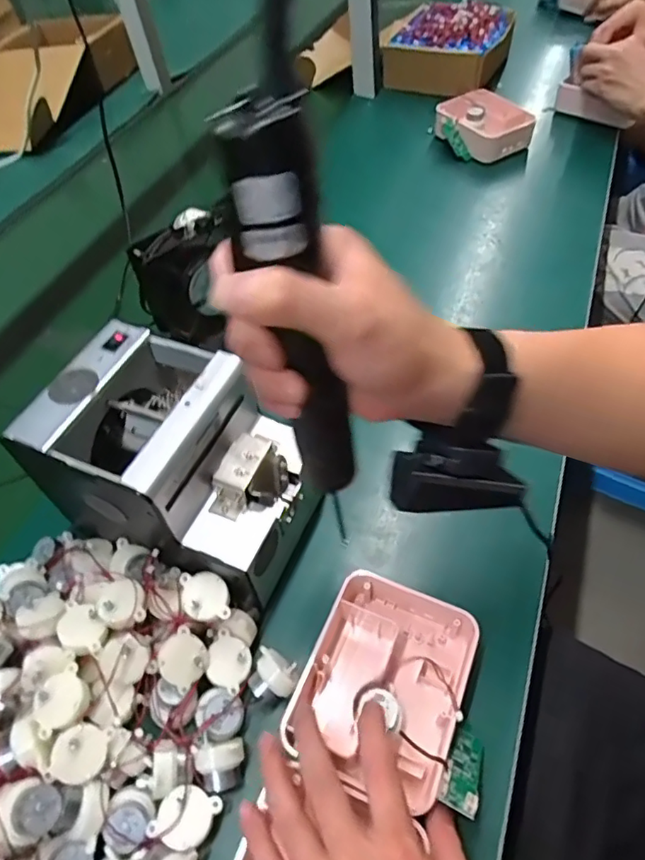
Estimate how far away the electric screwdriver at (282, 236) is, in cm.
27.1
